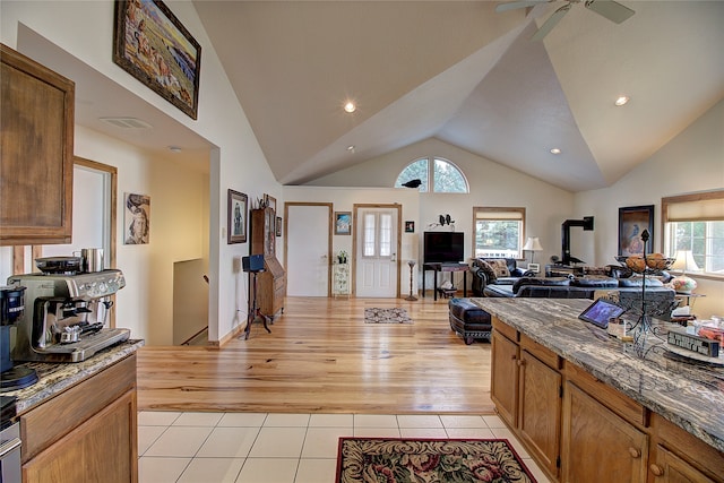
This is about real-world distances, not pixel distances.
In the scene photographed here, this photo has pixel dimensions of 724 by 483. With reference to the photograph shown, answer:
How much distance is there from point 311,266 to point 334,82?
4155mm

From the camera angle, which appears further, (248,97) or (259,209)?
(259,209)

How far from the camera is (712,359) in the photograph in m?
1.33

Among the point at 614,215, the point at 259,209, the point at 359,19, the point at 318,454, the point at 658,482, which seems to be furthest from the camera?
the point at 614,215

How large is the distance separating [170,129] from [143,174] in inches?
49.9

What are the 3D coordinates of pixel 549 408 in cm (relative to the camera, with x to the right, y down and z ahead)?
(104, 93, 175)

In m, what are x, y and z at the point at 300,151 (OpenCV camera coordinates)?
(-1.03, -1.51, 5.28)

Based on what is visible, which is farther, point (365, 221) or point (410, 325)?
point (365, 221)

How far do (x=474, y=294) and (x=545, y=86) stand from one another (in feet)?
15.0

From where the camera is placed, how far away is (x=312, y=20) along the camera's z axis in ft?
10.5

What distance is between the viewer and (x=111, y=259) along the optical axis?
138 inches

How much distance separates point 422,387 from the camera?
2928 mm

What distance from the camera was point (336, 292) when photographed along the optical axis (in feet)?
23.1

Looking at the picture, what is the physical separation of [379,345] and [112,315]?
10.0ft

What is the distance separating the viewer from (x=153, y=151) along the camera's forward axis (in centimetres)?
401

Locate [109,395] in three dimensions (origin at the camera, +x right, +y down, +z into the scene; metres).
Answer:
(-1.07, 0.65, 1.34)

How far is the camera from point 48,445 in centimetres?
105

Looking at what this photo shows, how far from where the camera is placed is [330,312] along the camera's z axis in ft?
18.5

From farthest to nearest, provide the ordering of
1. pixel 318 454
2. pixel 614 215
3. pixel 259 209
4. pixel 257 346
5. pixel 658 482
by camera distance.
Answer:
pixel 614 215 → pixel 259 209 → pixel 257 346 → pixel 318 454 → pixel 658 482

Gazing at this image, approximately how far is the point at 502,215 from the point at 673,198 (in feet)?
10.3

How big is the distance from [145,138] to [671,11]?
5.81 meters

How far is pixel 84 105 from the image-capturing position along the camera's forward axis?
250 cm

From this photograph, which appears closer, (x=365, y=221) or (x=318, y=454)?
(x=318, y=454)
